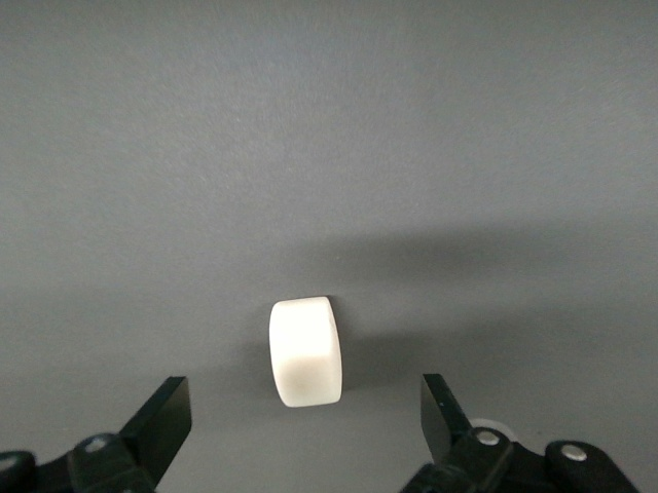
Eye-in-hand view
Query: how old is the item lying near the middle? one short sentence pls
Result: I can't tell its age from a photo.
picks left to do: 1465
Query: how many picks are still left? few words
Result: 1465 picks left
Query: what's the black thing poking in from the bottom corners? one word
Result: Gripper
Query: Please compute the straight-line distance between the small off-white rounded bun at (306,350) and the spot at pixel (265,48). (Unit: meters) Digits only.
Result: 0.168
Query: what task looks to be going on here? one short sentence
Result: It looks like the robot is about to pick up the small white rounded piece.
